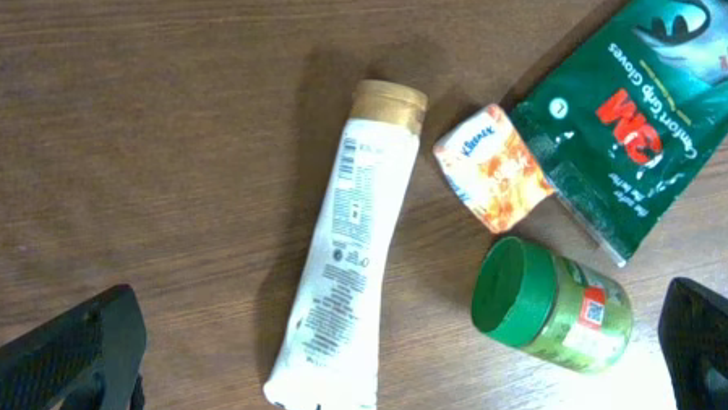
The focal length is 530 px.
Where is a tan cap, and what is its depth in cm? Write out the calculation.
Location: (391, 102)
Edges: (353, 95), (424, 113)
Apparent span = sqrt((424 - 353)^2 + (113 - 95)^2) = 73 px
Real span: about 4.6 cm
Distance = focal length * real span / apparent span = 530 * 4.6 / 73 = 33.4 cm
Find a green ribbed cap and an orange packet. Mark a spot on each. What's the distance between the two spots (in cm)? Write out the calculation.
Green ribbed cap: pixel (513, 297), depth: about 31.5 cm
Orange packet: pixel (488, 164), depth: about 35.3 cm
Offset across the image: about 7.8 cm
Depth offset = 35.3 - 31.5 = 3.8 cm
Distance = sqrt(offset across the image^2 + depth offset^2) = sqrt(7.8^2 + 3.8^2) = 8.7 cm
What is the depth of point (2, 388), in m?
0.063
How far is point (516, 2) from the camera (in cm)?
40.1
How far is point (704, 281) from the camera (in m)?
0.418
